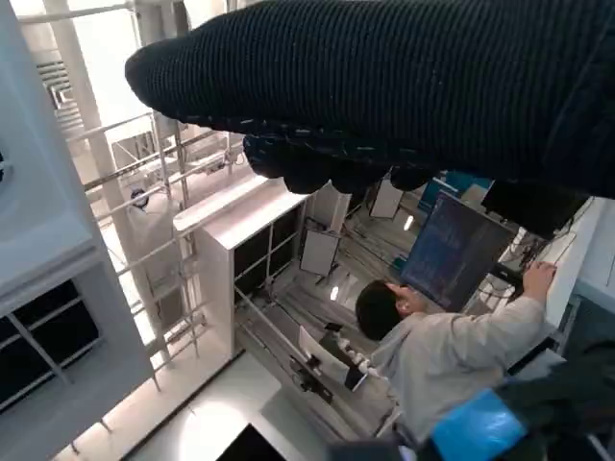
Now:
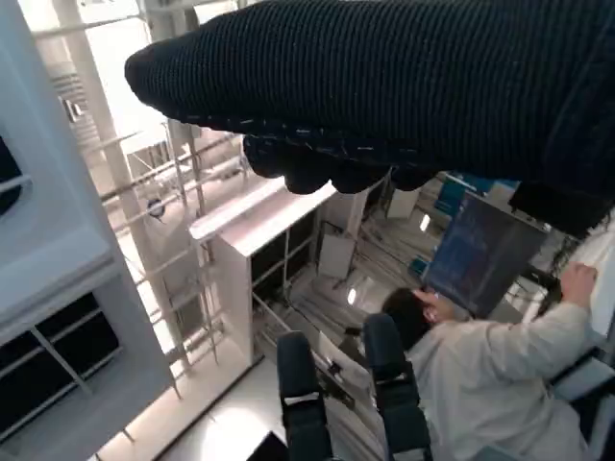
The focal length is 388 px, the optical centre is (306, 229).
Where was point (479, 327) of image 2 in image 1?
[445, 318]
